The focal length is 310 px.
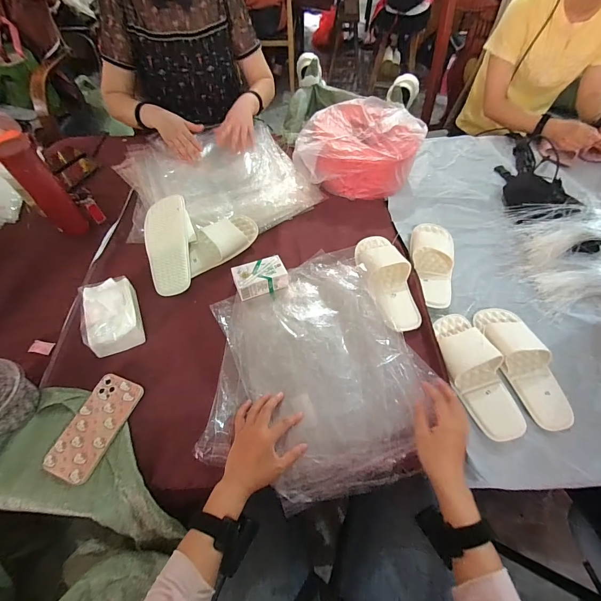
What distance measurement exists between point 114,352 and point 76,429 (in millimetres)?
136

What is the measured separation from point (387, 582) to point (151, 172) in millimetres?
1006

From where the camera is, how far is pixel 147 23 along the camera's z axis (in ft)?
2.679

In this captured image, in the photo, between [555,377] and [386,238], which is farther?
[386,238]

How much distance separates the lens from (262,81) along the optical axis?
99.0 cm

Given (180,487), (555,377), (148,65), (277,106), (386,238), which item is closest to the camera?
(180,487)

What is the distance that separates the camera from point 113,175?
856 millimetres

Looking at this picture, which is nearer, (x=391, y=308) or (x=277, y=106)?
(x=391, y=308)

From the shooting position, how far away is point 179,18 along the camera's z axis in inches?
32.67

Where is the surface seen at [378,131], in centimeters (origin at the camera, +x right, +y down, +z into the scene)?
(19.5, -42.1, 77.6)

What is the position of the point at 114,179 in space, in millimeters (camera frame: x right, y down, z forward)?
(-506, -330, 847)

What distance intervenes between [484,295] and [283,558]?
621 millimetres

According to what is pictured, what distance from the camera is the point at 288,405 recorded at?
546mm

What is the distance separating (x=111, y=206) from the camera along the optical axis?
2.581 feet

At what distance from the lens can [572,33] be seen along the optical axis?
89.1 cm

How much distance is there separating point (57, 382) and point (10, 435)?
95mm

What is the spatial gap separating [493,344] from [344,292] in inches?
11.50

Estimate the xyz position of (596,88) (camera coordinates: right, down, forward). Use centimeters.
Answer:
(91.2, -65.3, 95.7)

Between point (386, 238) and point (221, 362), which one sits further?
point (386, 238)

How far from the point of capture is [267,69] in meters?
1.002

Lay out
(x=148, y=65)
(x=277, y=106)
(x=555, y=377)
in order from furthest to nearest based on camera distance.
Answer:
(x=277, y=106) → (x=148, y=65) → (x=555, y=377)

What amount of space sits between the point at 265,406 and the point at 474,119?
124.4 cm

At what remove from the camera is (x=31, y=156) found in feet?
1.974
